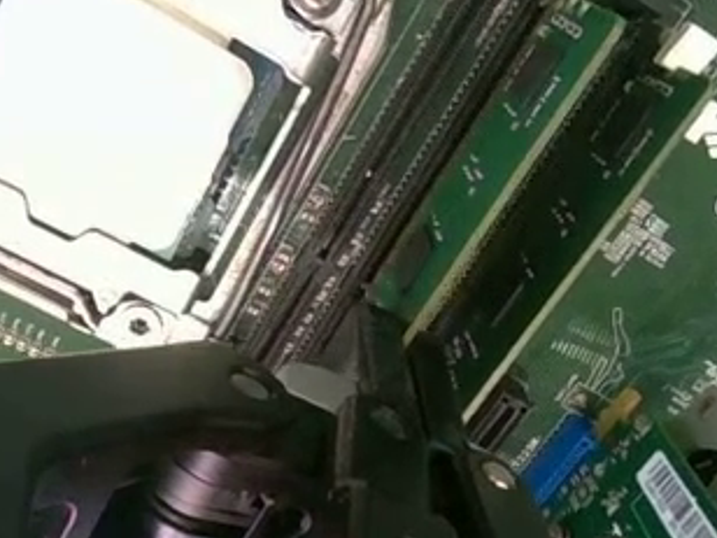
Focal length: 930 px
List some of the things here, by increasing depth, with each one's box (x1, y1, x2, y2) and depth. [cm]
1. green RAM module: [431, 26, 710, 417], 14.9 cm
2. green RAM module: [372, 2, 626, 328], 15.3 cm

